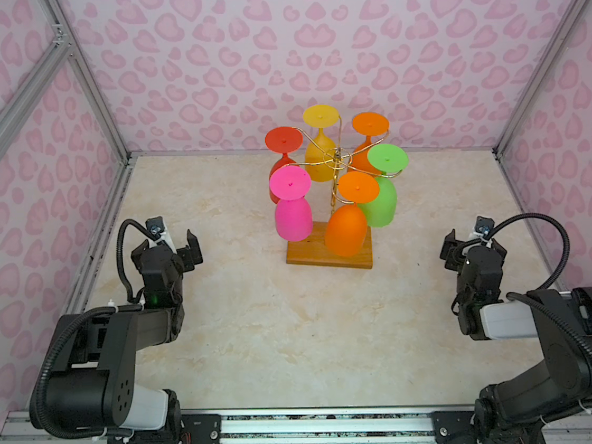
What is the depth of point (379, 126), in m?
0.803
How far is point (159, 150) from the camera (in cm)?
125.6
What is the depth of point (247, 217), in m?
1.073
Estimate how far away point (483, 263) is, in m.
0.719
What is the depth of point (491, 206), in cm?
110.7
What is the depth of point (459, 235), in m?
1.043
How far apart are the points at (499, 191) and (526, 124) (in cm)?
21.2
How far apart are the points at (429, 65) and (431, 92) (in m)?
0.088
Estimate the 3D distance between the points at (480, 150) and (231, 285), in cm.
88.3
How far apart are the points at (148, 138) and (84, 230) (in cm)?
33.1
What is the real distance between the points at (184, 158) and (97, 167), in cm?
24.1
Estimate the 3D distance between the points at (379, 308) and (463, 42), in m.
0.690
